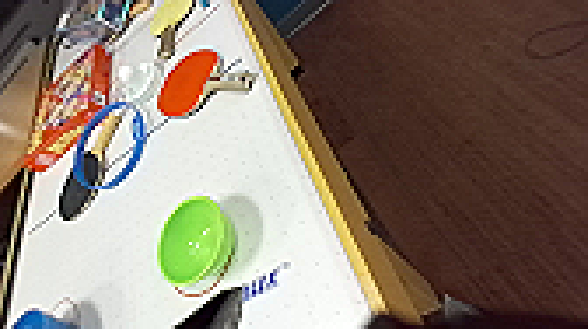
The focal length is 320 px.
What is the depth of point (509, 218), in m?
0.89
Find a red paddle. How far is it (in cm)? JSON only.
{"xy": [197, 78], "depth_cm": 60.1}
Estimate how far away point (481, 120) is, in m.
1.03
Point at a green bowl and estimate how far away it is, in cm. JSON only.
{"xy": [197, 243], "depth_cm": 42.9}
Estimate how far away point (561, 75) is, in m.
0.95
